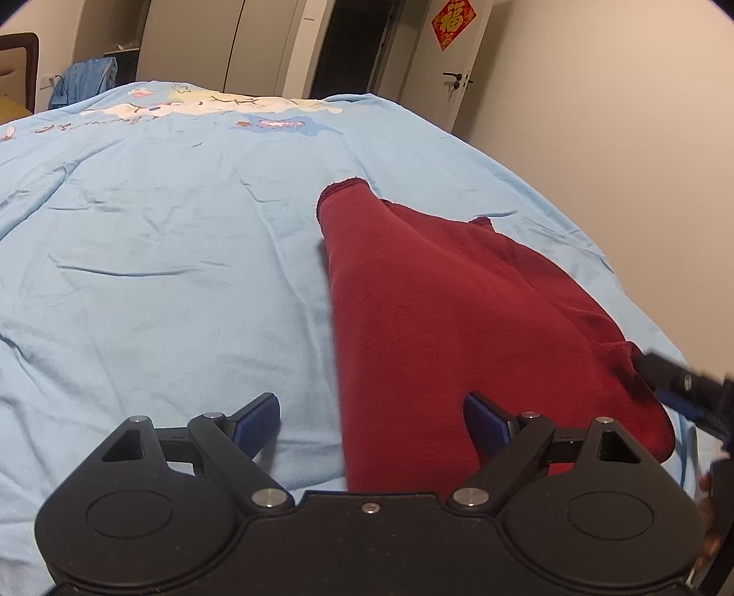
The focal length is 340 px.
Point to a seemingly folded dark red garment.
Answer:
(436, 321)

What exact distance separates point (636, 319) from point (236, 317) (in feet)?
1.43

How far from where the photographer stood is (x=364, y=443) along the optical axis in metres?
0.13

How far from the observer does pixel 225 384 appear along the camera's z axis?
156 millimetres

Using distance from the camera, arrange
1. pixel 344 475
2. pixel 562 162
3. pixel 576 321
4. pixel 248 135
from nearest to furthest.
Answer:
pixel 344 475
pixel 576 321
pixel 248 135
pixel 562 162

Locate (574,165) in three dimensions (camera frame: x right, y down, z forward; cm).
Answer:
(108.3, -81.0, 147.7)

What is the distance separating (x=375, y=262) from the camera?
184mm

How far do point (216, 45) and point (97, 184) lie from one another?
8.507 ft

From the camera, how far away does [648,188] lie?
107.3 cm

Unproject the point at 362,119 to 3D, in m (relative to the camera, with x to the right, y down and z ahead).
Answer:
(-0.031, -0.600, 0.923)

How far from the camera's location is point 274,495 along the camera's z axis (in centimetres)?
6.1

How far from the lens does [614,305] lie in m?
0.35

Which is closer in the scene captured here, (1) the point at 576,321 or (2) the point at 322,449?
(2) the point at 322,449

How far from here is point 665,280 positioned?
3.401ft

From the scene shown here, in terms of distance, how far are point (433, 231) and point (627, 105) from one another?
1.71 metres

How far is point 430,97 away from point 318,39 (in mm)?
1037

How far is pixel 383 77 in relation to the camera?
331.1 centimetres

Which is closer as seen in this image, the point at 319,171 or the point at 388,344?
the point at 388,344
